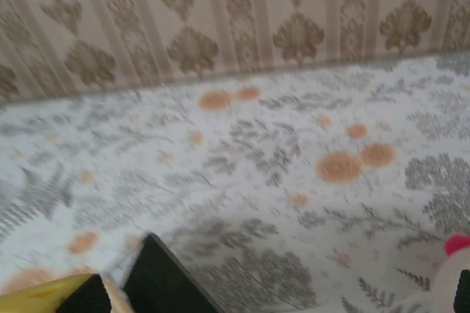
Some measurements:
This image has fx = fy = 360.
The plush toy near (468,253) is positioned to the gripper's right.
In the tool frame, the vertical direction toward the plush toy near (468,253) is down.
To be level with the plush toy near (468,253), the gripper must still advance 0.088 m.
